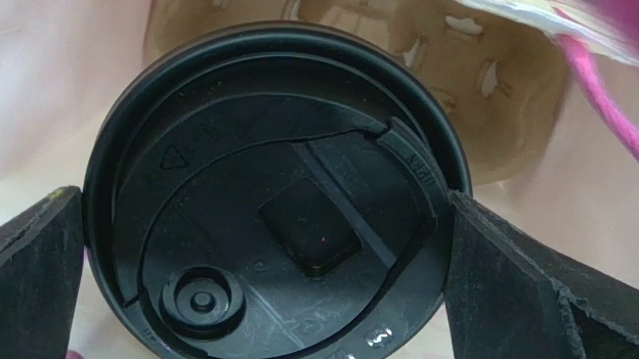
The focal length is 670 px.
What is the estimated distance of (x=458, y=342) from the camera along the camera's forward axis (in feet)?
0.471

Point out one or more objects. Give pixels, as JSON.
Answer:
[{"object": "cardboard cup carrier", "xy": [467, 61]}]

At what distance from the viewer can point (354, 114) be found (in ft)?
0.417

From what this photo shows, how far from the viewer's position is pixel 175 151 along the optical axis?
0.419 feet

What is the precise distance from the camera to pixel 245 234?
0.136 metres

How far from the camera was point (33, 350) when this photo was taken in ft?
0.372

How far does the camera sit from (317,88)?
0.127 metres

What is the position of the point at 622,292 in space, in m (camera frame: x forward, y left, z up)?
(0.097, -0.042, -0.015)

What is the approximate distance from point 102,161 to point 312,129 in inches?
1.73

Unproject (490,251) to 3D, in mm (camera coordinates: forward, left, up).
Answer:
(122, -30, -12)

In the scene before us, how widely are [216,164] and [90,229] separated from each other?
0.032 metres

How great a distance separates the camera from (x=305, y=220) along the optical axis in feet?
0.447

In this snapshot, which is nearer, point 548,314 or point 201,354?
point 548,314

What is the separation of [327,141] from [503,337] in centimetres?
4.7

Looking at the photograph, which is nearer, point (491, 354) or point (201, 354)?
point (491, 354)

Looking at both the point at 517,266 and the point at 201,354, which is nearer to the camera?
the point at 517,266

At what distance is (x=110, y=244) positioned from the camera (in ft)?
0.456
